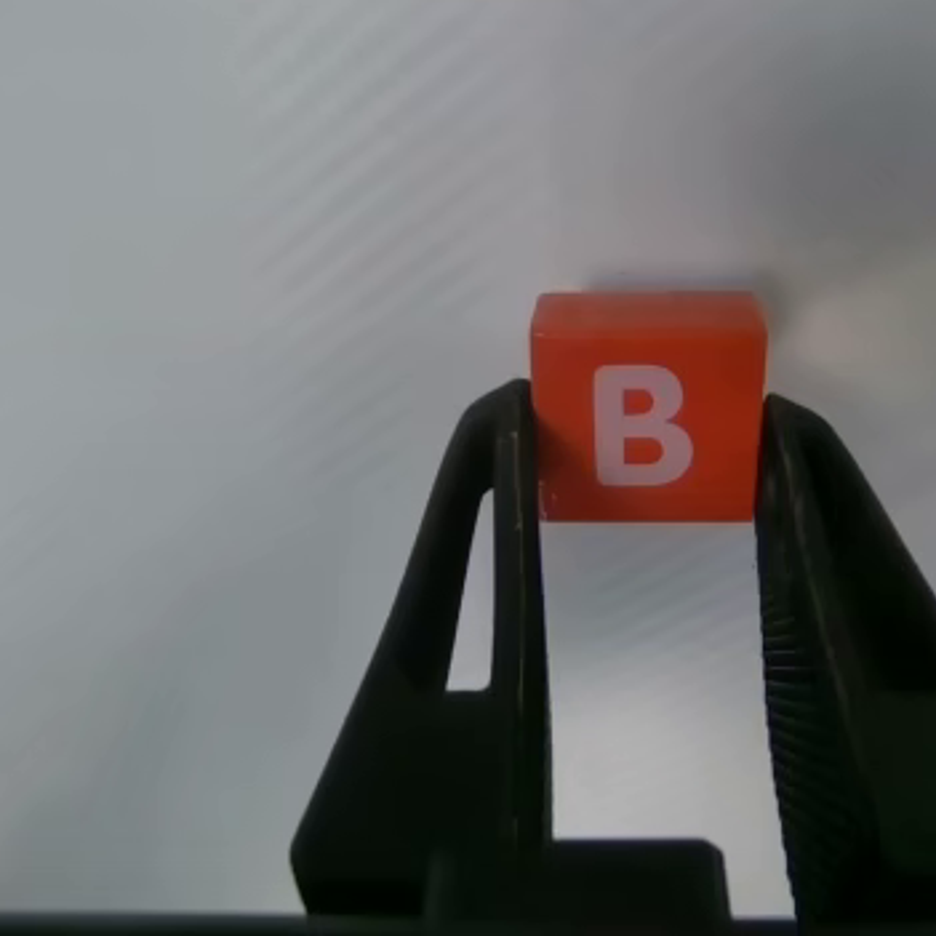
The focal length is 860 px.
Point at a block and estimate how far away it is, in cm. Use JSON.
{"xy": [649, 358], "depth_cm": 11.2}
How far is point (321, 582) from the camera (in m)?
0.172
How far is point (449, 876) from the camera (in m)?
0.062
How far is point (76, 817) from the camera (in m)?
0.208
